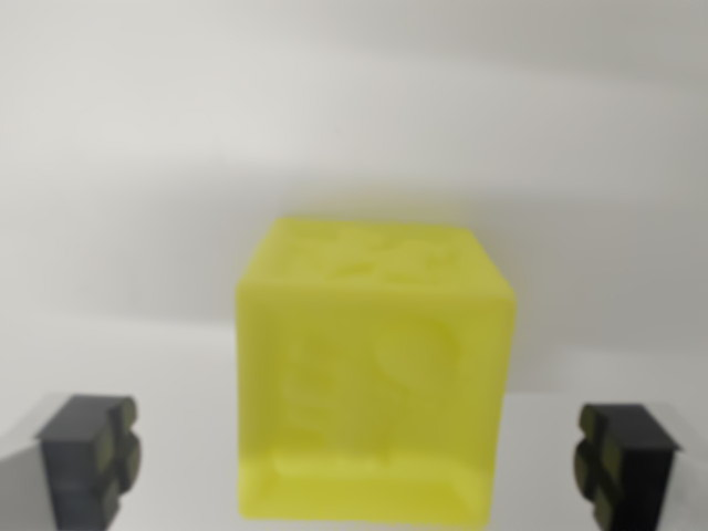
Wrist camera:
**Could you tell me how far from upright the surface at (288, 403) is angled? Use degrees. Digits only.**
85

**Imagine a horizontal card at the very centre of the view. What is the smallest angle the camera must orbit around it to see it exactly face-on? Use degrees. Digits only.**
16

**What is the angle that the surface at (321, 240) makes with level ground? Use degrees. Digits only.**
87

